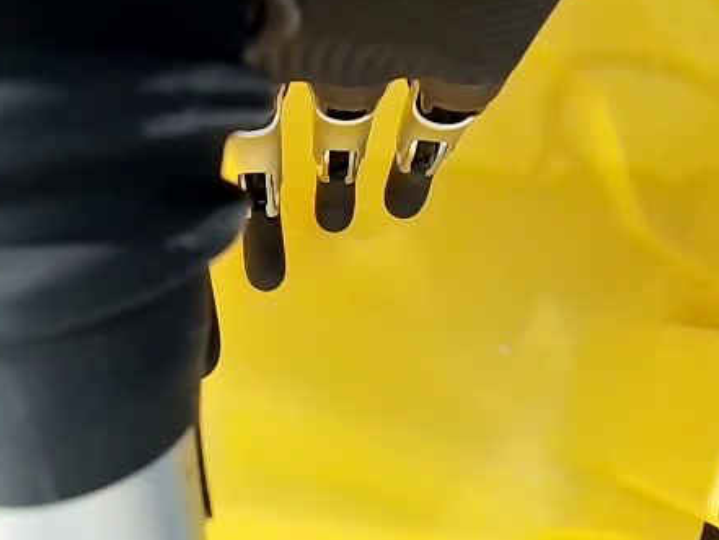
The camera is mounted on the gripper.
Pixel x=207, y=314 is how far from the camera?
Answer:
6.8 cm
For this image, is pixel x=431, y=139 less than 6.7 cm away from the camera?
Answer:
nope
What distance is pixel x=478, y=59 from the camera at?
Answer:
8.3 cm
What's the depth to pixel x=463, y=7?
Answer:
6.9 cm
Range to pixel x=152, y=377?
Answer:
5.9 cm
